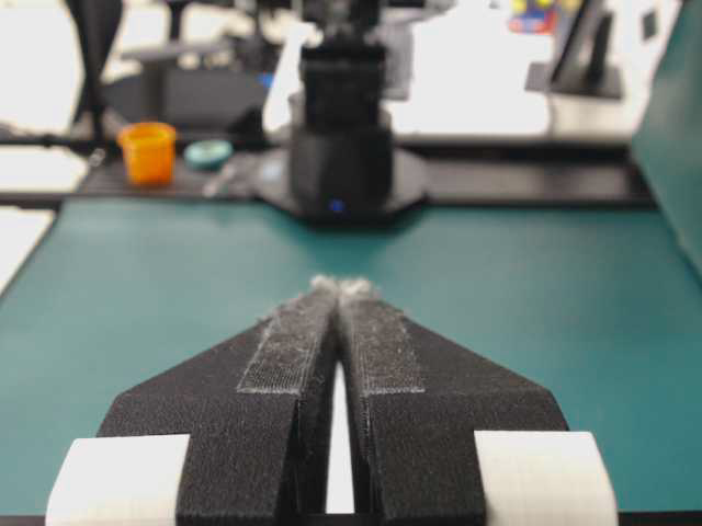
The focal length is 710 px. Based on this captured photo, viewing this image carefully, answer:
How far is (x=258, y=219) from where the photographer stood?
82.6 centimetres

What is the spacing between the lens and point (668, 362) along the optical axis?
61.7cm

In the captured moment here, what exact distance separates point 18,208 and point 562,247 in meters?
0.626

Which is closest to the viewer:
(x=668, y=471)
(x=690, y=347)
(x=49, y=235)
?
(x=668, y=471)

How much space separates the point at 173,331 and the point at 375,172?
0.302m

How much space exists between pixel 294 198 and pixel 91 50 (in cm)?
40.6

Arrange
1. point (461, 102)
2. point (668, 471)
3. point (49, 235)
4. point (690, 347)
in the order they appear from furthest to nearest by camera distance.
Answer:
point (461, 102), point (49, 235), point (690, 347), point (668, 471)

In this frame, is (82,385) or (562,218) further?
(562,218)

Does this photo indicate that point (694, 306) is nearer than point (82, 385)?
No

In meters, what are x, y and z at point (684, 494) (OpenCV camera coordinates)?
(0.232, 0.152, 0.488)

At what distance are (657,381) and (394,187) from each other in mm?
389

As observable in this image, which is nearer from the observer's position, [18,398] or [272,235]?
[18,398]

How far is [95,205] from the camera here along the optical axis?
84.3cm

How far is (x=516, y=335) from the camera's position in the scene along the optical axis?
0.644 m

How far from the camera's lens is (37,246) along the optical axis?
75.5 cm

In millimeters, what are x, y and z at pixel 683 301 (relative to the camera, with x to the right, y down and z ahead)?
(333, 28, 704)

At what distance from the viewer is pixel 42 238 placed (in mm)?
769

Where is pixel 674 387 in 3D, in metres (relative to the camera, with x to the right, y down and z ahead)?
(0.270, 0.094, 0.588)

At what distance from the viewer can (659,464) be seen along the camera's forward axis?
513 mm

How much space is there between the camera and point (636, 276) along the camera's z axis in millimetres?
743

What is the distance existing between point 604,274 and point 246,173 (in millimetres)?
450

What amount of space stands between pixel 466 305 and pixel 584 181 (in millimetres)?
353

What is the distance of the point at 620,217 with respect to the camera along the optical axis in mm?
864
